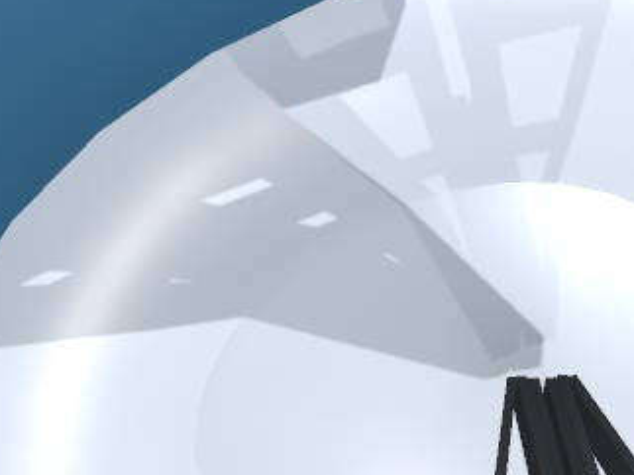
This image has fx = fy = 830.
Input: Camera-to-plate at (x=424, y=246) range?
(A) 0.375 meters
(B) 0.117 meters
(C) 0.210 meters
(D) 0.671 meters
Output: (B) 0.117 meters
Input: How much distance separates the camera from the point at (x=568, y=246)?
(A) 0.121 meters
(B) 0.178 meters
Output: (A) 0.121 meters
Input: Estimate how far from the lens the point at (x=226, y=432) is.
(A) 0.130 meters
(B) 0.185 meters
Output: (A) 0.130 meters
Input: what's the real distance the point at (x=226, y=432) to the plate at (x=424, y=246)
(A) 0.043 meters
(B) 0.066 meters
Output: (A) 0.043 meters
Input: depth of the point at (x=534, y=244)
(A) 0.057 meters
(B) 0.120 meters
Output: (B) 0.120 meters
